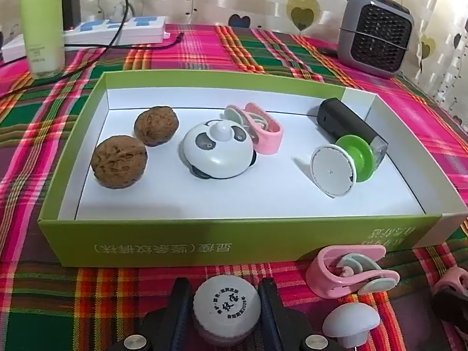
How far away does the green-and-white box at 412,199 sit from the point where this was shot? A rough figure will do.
7 in.
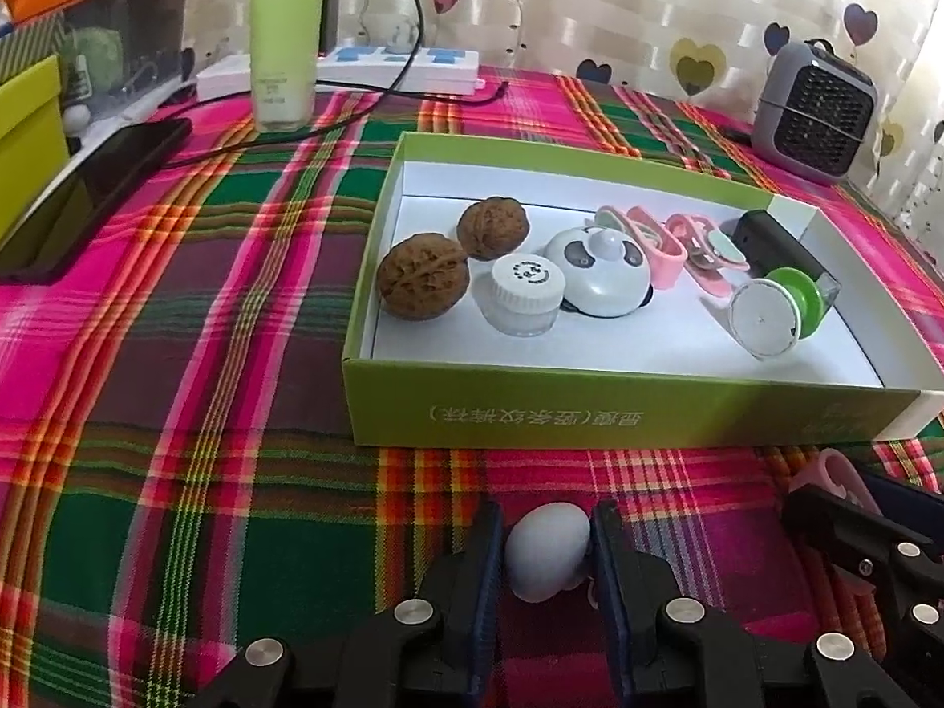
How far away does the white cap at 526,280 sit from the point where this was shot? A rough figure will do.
7 in.
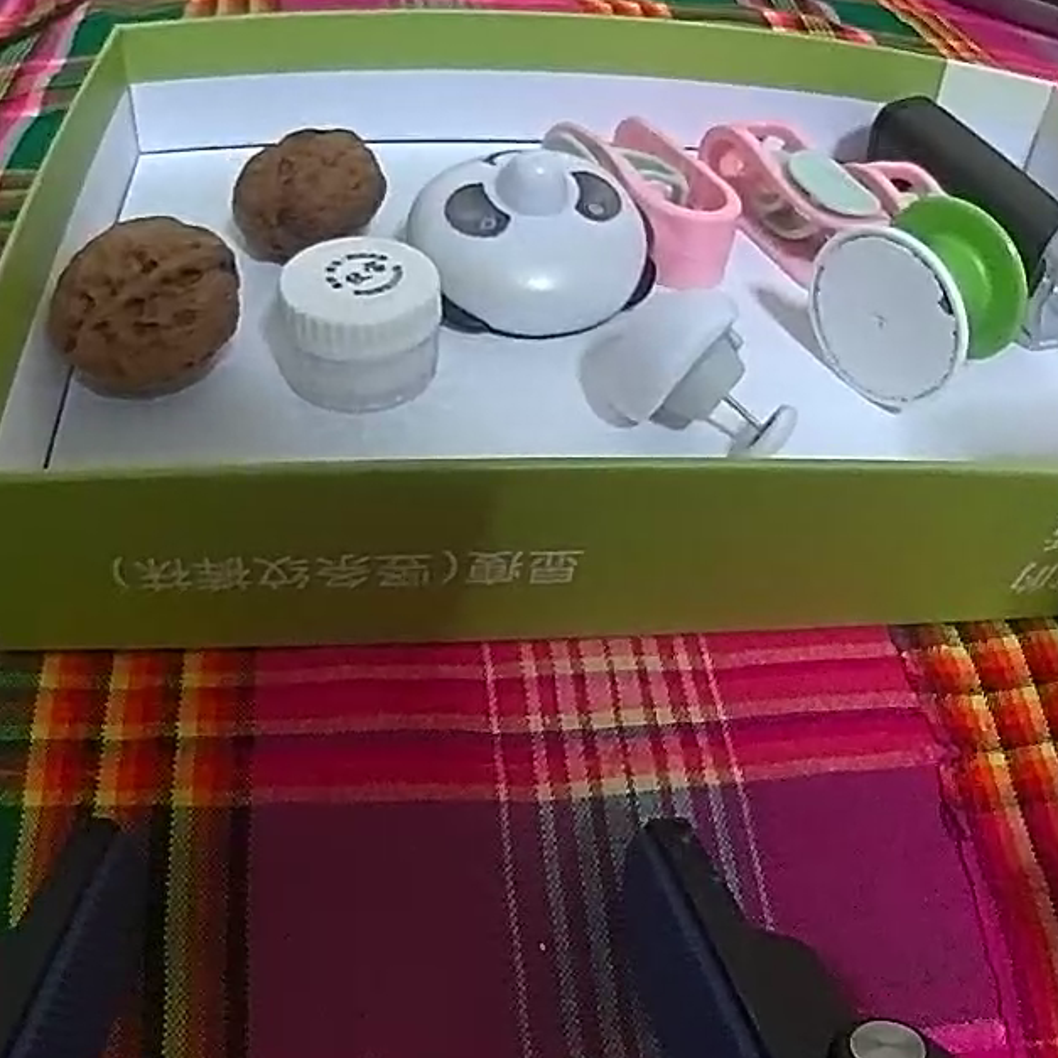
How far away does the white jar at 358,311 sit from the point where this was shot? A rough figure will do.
6 in.
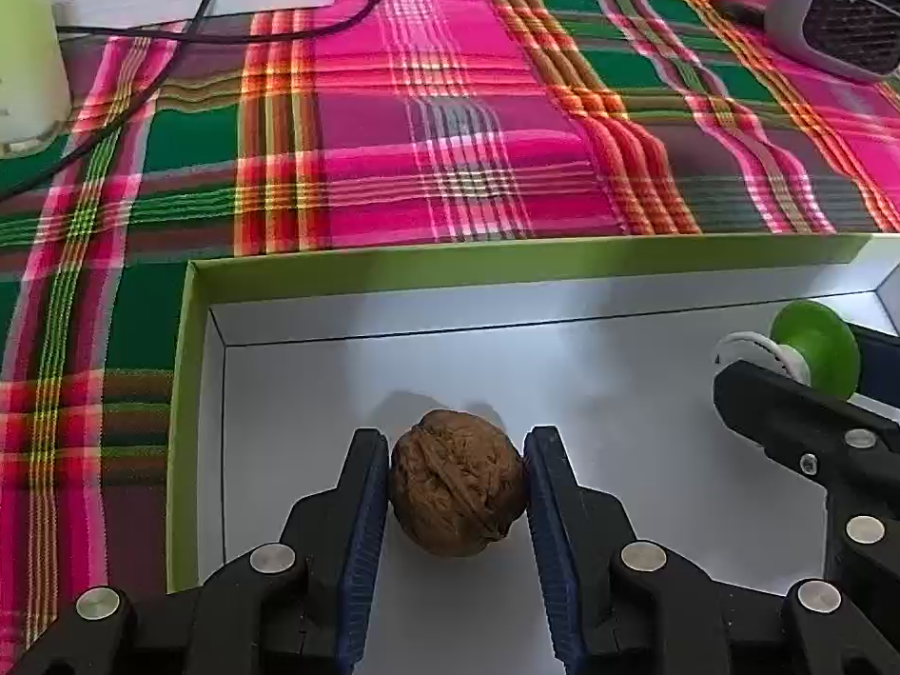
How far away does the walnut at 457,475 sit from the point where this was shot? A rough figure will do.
4 in.
